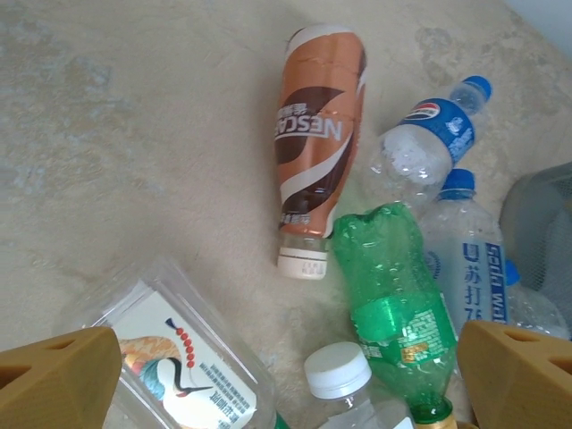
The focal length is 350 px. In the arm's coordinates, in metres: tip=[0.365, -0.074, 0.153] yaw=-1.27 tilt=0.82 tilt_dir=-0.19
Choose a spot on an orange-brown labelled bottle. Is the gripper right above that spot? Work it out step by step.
Orange-brown labelled bottle: at (318, 118)
Going straight down, the gripper lands at: (210, 322)
Gap right in the image ≈ 0.060 m
Gap up in the image ≈ 0.119 m
Image right, in the arm's axes = (cos(yaw), sin(yaw)) = (cos(-1.27), sin(-1.27)) = (0.296, -0.955)
Image up, in the arm's axes = (-sin(yaw), cos(yaw)) = (0.955, 0.296)
Move = gap right × image right + gap up × image up = 0.060 × (0.296, -0.955) + 0.119 × (0.955, 0.296) = (0.131, -0.022) m
Goal = tip + move = (0.365, -0.074) + (0.131, -0.022) = (0.496, -0.096) m
Distance to move = √(0.131² + (-0.022)²) = 0.133 m
Lined up (within 0.02 m)? 0.133 ≥ 0.02, so no
